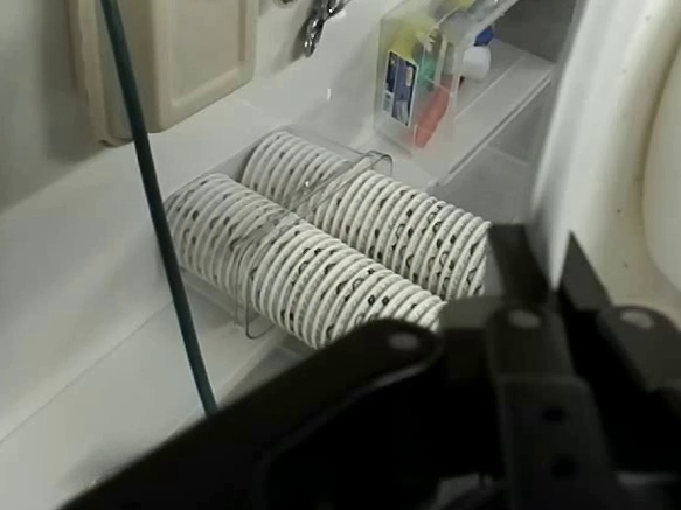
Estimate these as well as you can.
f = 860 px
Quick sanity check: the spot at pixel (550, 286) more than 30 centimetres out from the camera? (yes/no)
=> no
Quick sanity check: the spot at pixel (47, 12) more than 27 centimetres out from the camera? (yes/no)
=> yes
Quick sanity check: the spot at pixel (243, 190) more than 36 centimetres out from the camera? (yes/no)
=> yes
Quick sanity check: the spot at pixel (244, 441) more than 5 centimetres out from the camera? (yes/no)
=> yes
